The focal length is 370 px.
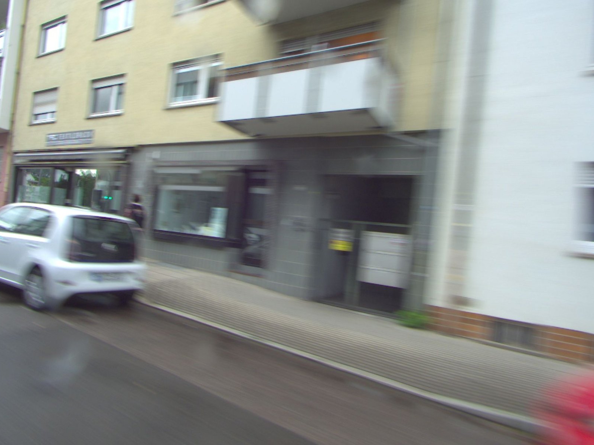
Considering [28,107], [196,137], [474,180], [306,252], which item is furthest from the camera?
[28,107]

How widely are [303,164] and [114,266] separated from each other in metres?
4.54

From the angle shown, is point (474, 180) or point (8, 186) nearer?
point (474, 180)

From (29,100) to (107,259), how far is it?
13.3 m

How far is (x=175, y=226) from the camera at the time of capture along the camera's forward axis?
11.3 metres

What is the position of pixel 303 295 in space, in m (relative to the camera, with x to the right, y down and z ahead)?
(0.14, 1.55, 8.05)

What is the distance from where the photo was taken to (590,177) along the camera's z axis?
5961 mm

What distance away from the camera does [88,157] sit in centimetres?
1195

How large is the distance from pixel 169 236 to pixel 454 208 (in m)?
7.16

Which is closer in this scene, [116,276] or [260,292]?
[116,276]

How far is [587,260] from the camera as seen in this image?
5817 millimetres

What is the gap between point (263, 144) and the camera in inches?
352

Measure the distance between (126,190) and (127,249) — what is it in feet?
20.3

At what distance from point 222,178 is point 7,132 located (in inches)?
409

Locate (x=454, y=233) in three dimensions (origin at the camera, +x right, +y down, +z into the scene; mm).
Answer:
(2810, 198, 6725)

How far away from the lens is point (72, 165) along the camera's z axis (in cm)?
1240

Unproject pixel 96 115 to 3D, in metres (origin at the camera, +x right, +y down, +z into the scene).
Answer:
(-6.94, -3.56, 12.42)

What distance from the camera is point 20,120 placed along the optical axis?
14.8 meters

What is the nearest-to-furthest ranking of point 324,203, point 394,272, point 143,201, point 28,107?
point 394,272, point 324,203, point 143,201, point 28,107

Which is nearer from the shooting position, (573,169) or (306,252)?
(573,169)

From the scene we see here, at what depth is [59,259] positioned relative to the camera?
4.91 m

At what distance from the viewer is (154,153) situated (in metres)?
10.8

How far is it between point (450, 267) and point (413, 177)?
5.87ft
